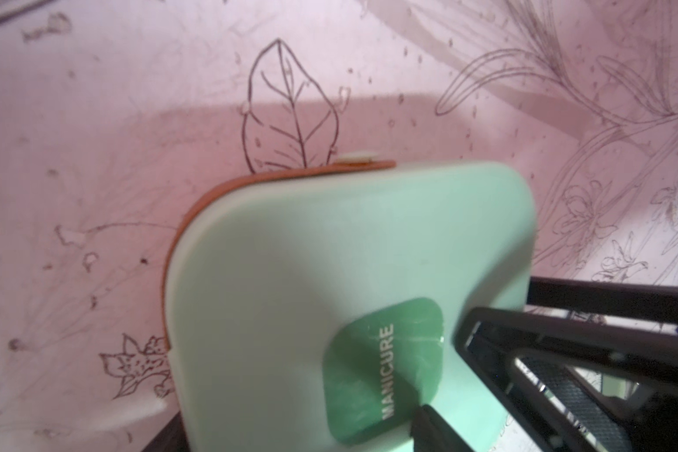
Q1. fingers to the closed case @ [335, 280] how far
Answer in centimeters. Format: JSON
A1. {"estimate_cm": 5.2}

